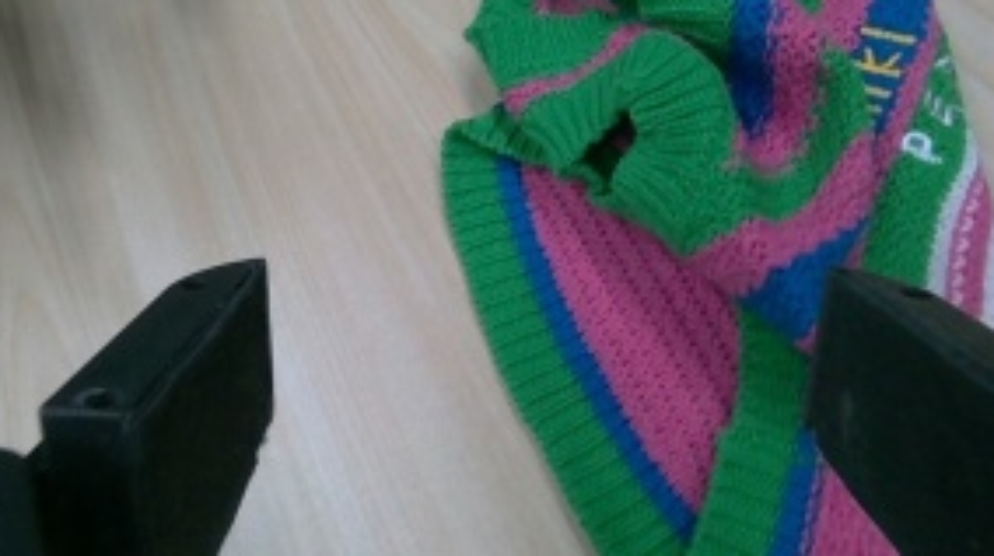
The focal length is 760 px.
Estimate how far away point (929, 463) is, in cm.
7.6
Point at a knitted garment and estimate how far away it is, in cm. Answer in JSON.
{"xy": [719, 152], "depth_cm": 16.9}
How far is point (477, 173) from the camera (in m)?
0.227
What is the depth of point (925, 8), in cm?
20.0
